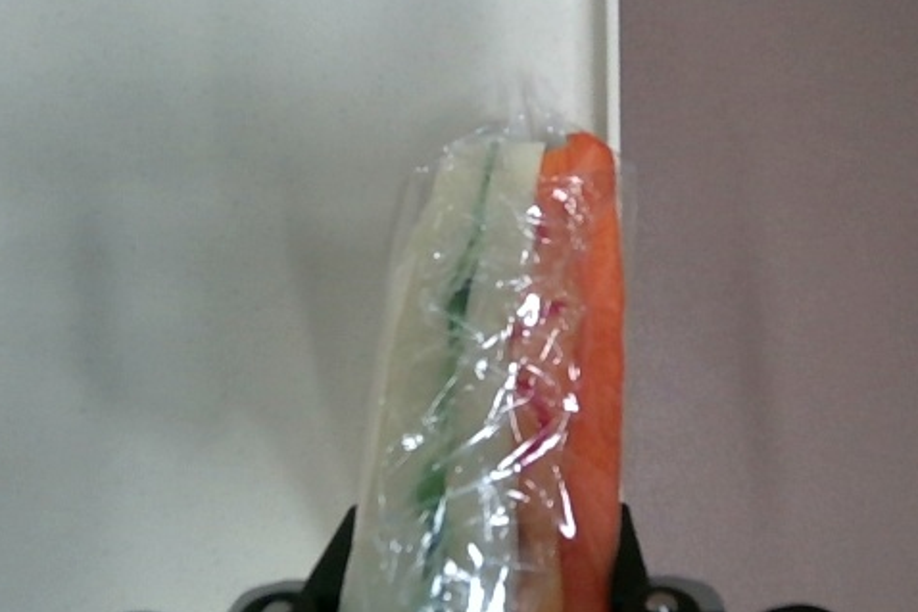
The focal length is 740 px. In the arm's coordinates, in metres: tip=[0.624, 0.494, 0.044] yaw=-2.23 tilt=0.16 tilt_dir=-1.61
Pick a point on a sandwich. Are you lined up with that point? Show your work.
Sandwich: at (494, 434)
Going straight down, the gripper lands at: (493, 534)
Offset right in the picture ≈ 0.000 m
Offset up in the picture ≈ 0.030 m
Picture right, in the arm's axes = (cos(yaw), sin(yaw)) = (cos(-2.23), sin(-2.23)) = (-0.612, -0.790)
Picture up, in the arm's axes = (-sin(yaw), cos(yaw)) = (0.790, -0.612)
Move = offset right × picture right + offset up × picture up = 0.000 × (-0.612, -0.790) + 0.030 × (0.790, -0.612) = (0.024, -0.018) m
Target = tip + move = (0.624, 0.494) + (0.024, -0.018) = (0.648, 0.476) m
Distance to move = √(0.024² + (-0.018)²) = 0.030 m
Lined up (within 0.02 m)? 0.030 ≥ 0.02, so no
